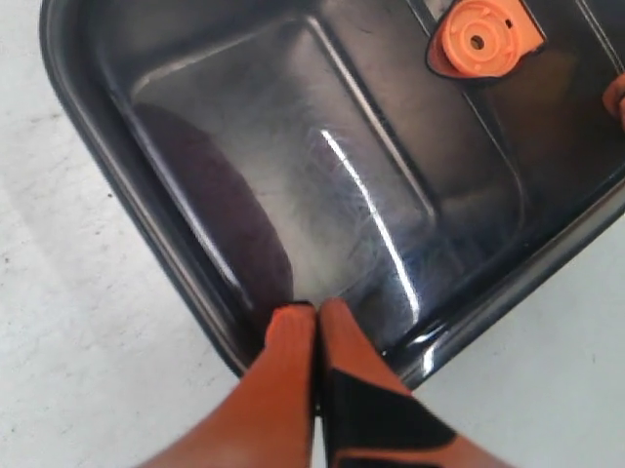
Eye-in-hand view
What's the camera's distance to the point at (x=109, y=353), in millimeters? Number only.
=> 157
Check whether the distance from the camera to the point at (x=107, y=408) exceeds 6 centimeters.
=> Yes.
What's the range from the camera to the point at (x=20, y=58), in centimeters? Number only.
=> 16.1
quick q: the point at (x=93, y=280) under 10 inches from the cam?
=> Yes.
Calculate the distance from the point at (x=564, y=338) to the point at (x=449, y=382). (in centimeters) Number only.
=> 7.0
